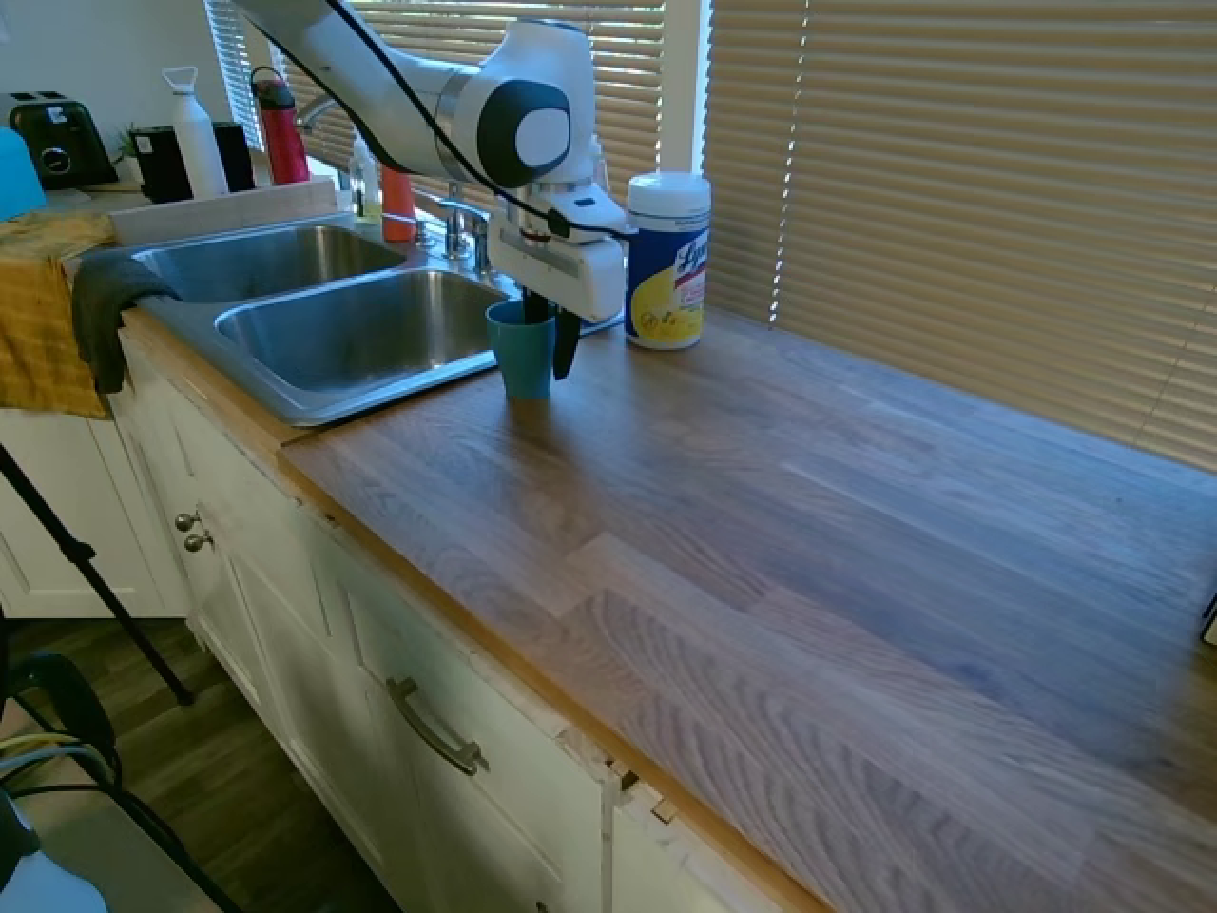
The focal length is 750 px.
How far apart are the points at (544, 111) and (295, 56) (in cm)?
18.9
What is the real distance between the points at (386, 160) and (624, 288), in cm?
24.3
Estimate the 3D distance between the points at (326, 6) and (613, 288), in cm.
33.8
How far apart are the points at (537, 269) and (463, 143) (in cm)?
18.9
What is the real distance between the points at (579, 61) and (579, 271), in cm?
17.9
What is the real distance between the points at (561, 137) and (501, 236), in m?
0.193
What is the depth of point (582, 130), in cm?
68.2
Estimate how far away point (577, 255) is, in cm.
70.2
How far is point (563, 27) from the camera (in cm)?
63.4
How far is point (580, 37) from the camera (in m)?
0.650
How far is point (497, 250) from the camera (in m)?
0.828
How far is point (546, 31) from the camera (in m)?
0.628
